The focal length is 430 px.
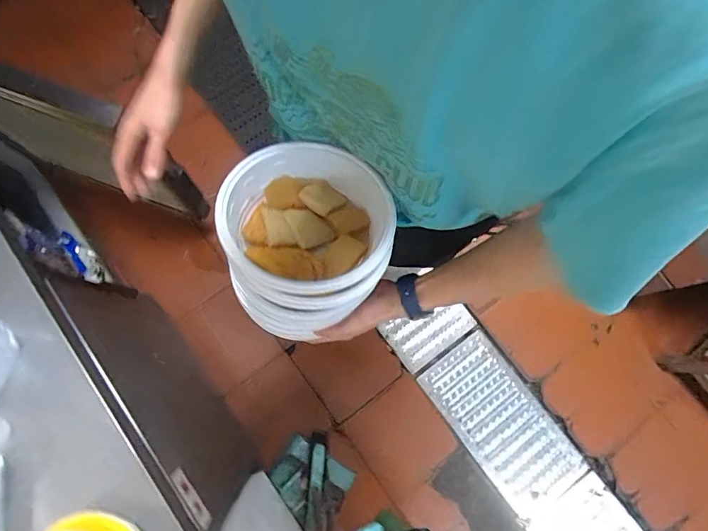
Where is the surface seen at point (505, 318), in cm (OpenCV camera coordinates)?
(53.9, 19.2, 158.6)

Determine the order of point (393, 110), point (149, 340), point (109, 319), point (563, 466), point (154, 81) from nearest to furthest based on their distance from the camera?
point (393, 110) < point (154, 81) < point (109, 319) < point (149, 340) < point (563, 466)

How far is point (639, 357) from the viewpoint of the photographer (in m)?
1.57

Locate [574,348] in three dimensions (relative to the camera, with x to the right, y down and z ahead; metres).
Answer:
(0.782, 0.297, 1.594)

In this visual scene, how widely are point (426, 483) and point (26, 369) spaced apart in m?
1.20

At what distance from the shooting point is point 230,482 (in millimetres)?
1339

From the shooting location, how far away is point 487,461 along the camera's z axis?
1.48 meters

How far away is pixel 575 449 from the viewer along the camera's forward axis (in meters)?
1.52

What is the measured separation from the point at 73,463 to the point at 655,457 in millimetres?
1705

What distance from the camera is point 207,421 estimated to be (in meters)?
1.44

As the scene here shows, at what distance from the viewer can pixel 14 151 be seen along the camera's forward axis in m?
1.19

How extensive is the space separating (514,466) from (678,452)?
53.6 centimetres

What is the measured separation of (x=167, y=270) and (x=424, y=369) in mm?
938

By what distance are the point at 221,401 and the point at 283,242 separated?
124.3cm

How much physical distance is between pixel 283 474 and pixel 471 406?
2.208ft

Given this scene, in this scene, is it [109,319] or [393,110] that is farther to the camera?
[109,319]

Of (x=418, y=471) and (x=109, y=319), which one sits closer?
(x=109, y=319)

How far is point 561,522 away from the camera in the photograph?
1.45 m

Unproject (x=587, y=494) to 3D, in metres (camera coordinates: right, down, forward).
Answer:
(0.771, 0.761, 1.485)

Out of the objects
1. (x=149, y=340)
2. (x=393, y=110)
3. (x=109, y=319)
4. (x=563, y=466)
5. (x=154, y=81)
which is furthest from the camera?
(x=563, y=466)

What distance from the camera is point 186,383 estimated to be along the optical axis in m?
1.45

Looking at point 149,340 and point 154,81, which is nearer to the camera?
point 154,81

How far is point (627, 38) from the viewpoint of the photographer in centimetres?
19.7
